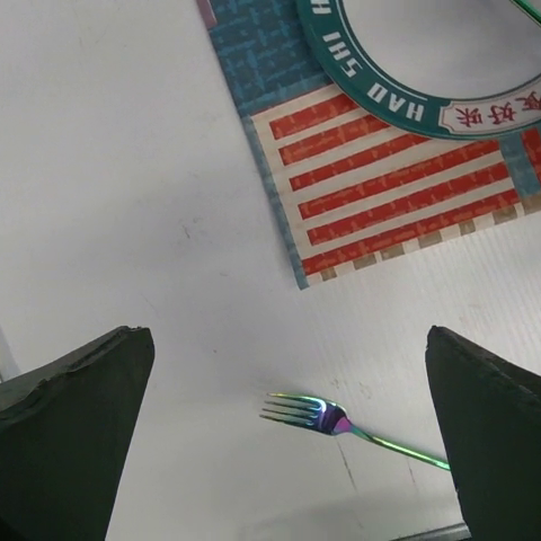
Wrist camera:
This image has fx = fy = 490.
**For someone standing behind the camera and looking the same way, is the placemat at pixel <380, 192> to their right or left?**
right

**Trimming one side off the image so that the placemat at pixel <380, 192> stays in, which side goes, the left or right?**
left

